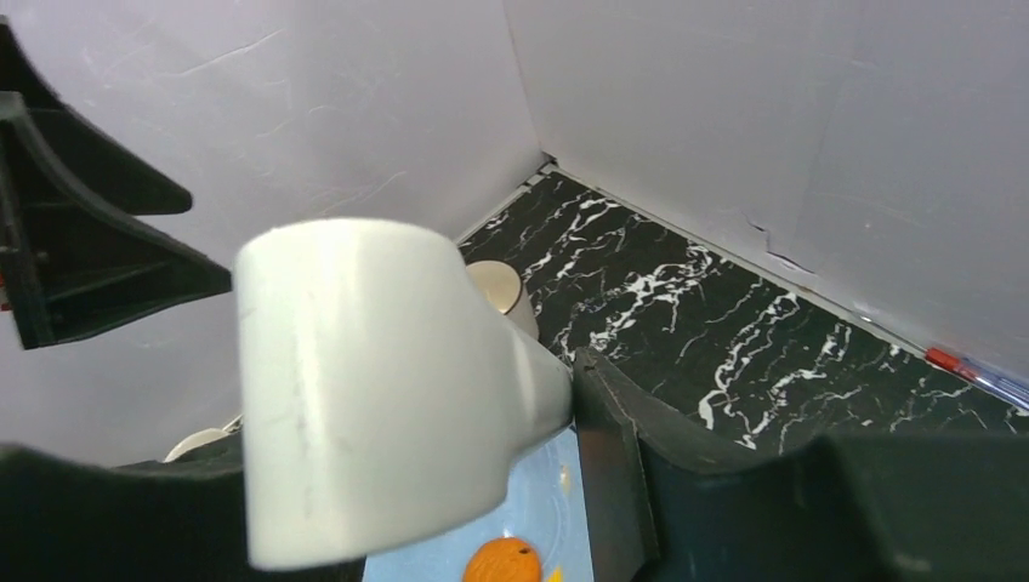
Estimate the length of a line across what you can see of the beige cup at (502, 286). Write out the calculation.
Actual span ≈ 8.5 cm
Endpoints: (478, 262), (535, 318)
Span in the image = √((535 − 478)² + (318 − 262)²) = 80 px
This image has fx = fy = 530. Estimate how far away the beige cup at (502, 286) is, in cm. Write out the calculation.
Depth = focal length × actual span ÷ span in the image = 530 × 8.5 ÷ 80 = 56.3 cm
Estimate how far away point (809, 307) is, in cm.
55.0
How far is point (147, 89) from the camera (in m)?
0.46
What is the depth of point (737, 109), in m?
0.51
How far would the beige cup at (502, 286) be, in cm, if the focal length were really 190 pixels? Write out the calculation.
Depth = focal length × actual span ÷ span in the image = 190 × 8.5 ÷ 80 = 20.2 cm
